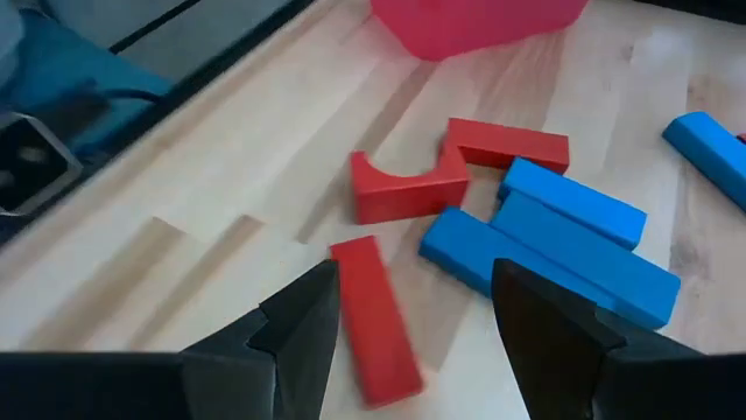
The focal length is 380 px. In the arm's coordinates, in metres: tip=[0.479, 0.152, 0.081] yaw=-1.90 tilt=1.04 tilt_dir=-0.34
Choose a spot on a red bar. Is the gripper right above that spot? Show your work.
Red bar: pixel (375, 317)
Spot straight below the gripper: (402, 351)
Gap right in the picture: about -0.011 m
Gap up in the picture: about 0.014 m
Picture right, in the arm's axes = (cos(yaw), sin(yaw)) = (cos(-1.90), sin(-1.90)) = (-0.323, -0.946)
Picture up, in the arm's axes = (-sin(yaw), cos(yaw)) = (0.946, -0.323)
Move = gap right * picture right + gap up * picture up = -0.011 * (-0.323, -0.946) + 0.014 * (0.946, -0.323) = (0.017, 0.006) m
Target = tip + move = (0.479, 0.152) + (0.017, 0.006) = (0.496, 0.158) m
Length of the move = sqrt(0.017^2 + 0.006^2) = 0.018 m
Lined up (within 0.02 m)? 0.018 < 0.02, so yes
